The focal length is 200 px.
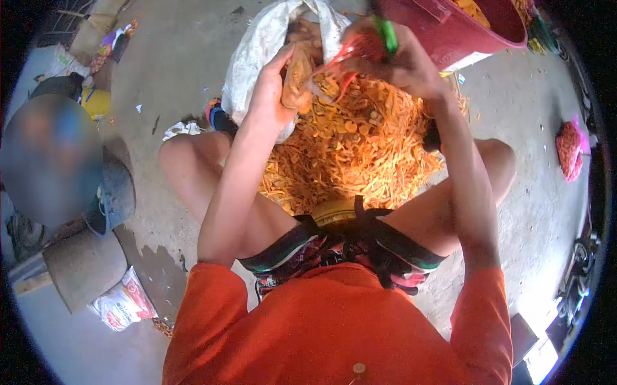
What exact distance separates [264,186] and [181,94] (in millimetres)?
699

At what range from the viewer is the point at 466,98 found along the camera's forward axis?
60.1 centimetres

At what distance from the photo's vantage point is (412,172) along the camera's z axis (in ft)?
2.229

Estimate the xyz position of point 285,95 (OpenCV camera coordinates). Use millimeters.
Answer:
(-21, -132, 247)

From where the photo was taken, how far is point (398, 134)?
19.76 inches

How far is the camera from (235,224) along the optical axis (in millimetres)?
296

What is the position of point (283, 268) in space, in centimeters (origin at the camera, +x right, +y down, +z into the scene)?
(-3.7, 15.8, 39.2)

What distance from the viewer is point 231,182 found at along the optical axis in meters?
0.269

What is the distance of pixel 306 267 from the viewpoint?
395mm

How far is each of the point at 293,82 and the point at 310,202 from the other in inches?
21.63

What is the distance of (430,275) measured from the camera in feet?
2.597

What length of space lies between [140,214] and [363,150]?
1.366m

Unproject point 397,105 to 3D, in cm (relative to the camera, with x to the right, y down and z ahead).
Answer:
(25.5, -23.4, 44.7)

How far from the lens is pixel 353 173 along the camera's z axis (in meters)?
0.595

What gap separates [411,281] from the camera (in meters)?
0.353
